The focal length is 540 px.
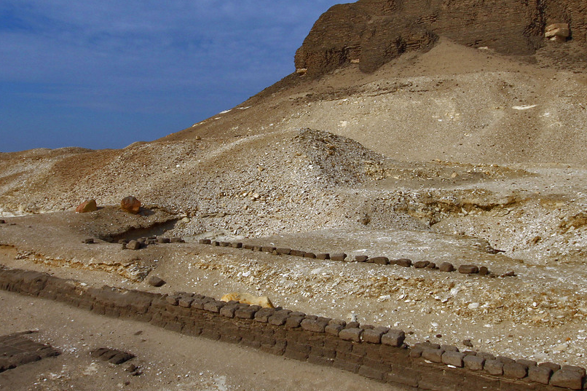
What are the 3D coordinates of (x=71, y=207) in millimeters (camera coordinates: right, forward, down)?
(-7291, 17440, 345)

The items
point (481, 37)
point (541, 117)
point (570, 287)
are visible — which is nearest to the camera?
point (570, 287)

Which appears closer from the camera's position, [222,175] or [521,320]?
[521,320]

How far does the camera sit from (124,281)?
9.75m

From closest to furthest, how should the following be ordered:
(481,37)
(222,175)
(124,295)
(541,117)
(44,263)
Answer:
(124,295), (44,263), (222,175), (541,117), (481,37)

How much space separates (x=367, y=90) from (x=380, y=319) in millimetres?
30880

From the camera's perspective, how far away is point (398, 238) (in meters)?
11.0

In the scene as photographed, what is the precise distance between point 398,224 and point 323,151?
506cm

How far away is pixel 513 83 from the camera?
32240mm

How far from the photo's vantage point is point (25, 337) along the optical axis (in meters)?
7.70

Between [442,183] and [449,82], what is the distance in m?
20.3

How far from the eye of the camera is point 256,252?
1000cm

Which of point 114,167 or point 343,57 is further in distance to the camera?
point 343,57

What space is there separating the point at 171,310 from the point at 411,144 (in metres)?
22.6

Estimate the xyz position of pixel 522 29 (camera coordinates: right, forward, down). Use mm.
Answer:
(17213, 40148, -12587)

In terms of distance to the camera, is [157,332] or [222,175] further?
[222,175]

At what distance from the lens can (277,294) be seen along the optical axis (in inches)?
343

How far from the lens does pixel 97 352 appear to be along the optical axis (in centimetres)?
715

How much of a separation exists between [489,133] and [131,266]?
22366 millimetres

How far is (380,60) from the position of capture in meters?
43.7

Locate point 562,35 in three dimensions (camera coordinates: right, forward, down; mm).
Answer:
(19915, 39659, -11966)

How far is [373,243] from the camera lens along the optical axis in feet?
35.1

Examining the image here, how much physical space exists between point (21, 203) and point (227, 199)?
8.30m
